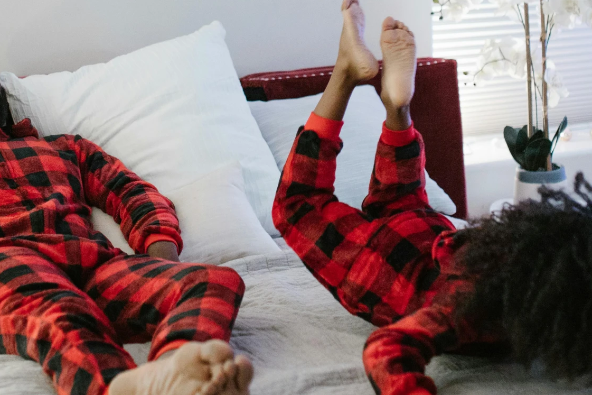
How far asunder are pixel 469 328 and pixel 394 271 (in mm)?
262

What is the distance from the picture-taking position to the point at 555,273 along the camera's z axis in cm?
120

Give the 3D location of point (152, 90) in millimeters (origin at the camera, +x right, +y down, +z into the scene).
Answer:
(-345, -257, 2247)

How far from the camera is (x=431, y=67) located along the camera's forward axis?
272 centimetres

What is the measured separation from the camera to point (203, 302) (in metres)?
1.45

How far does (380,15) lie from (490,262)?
5.68 ft

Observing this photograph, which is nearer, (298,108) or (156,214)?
(156,214)

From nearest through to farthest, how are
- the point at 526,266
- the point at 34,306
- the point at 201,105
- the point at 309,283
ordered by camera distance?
the point at 526,266 < the point at 34,306 < the point at 309,283 < the point at 201,105

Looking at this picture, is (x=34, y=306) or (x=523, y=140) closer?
(x=34, y=306)

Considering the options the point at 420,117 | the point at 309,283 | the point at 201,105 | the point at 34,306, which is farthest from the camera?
the point at 420,117

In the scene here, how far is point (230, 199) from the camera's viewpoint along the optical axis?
82.9 inches

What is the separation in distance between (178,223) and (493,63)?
115cm

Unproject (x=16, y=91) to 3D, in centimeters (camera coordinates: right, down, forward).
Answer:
(-65, -25, 218)

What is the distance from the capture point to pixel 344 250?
63.5 inches

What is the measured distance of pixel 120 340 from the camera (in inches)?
64.6

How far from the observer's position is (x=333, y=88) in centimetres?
167

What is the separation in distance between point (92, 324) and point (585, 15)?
1671 mm

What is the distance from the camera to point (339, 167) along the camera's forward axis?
2339 mm

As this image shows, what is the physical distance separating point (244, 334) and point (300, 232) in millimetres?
202

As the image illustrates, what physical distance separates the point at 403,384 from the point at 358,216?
49cm

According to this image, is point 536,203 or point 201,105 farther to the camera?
point 201,105

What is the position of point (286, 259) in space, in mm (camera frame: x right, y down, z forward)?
(-21, 133, 2036)

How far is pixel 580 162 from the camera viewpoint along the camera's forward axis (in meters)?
3.00
